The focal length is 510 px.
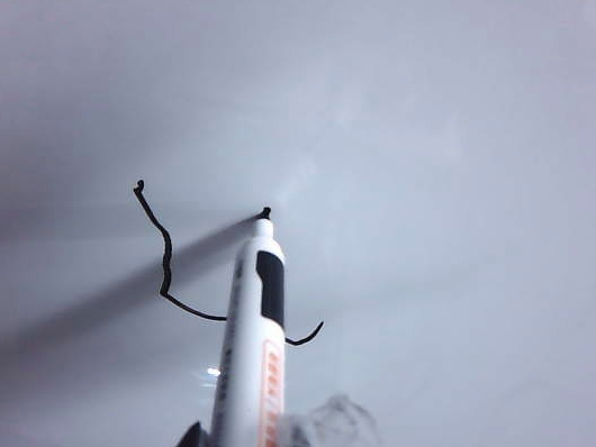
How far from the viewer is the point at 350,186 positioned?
16.9 cm

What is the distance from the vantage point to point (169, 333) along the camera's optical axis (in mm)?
229

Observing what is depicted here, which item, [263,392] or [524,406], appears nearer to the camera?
[263,392]

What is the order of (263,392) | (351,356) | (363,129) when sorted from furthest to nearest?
1. (351,356)
2. (363,129)
3. (263,392)

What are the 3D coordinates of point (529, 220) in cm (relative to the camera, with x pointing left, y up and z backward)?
(-7.5, 0.1, -16.6)

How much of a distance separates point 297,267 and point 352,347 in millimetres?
48

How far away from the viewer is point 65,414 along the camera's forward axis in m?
0.287

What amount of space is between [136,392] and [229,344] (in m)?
0.166

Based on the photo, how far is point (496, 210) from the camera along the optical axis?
16.6 centimetres

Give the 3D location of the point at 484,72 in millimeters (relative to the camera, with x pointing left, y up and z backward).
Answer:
(-51, 42, -143)

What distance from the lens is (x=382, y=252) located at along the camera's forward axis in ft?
0.601

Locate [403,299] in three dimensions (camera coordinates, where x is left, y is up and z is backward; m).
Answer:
(-0.040, -0.029, -0.195)

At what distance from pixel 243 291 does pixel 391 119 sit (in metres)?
0.068

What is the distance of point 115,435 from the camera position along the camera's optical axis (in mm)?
291

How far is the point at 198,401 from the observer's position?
10.15 inches

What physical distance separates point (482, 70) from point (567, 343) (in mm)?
114

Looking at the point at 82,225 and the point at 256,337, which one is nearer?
the point at 256,337

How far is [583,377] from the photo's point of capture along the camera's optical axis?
204 mm

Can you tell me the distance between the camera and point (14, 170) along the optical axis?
0.188 meters

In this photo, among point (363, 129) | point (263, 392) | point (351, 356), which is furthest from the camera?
point (351, 356)

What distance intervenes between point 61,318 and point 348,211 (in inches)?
5.82

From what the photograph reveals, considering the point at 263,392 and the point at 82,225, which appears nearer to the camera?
the point at 263,392
